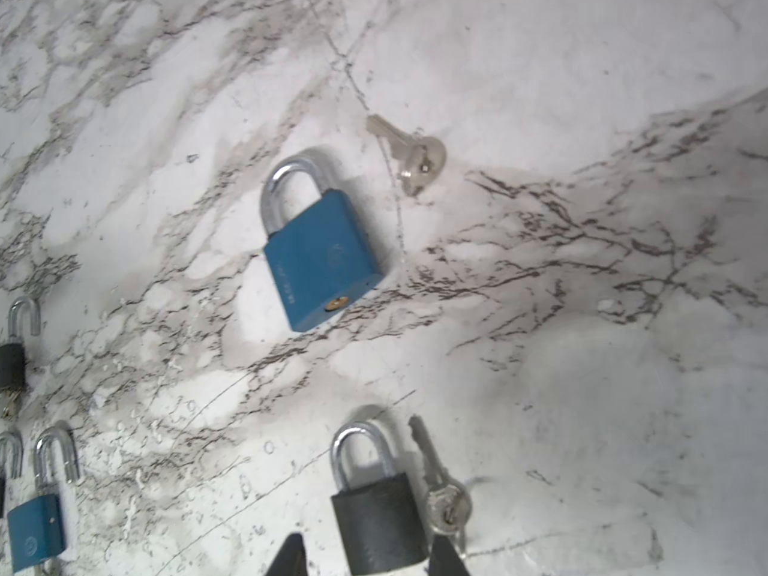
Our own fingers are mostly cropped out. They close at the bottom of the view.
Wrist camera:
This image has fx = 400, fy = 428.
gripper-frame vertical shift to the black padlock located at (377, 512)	Down: 0.035m
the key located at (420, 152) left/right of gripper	Right
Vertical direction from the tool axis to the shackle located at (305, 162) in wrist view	Up
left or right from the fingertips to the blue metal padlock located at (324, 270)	Left
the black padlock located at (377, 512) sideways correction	Right: 0.004m
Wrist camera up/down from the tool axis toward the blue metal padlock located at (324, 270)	Up
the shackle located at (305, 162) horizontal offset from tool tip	Left: 0.026m
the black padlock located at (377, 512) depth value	0.148m
